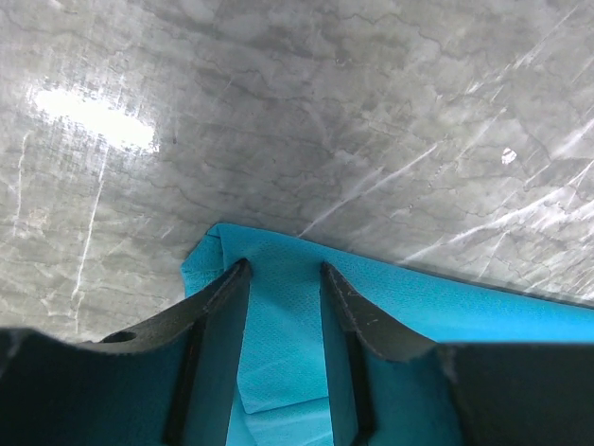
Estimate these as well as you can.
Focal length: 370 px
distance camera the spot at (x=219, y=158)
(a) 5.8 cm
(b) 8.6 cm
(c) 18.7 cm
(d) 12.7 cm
(d) 12.7 cm
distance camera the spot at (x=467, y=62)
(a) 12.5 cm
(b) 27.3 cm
(a) 12.5 cm
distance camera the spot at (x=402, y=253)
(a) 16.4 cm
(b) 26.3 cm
(a) 16.4 cm
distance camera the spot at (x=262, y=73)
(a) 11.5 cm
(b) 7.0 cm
(a) 11.5 cm
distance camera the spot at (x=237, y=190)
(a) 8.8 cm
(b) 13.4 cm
(b) 13.4 cm
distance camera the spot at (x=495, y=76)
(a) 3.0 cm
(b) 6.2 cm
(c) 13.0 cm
(c) 13.0 cm
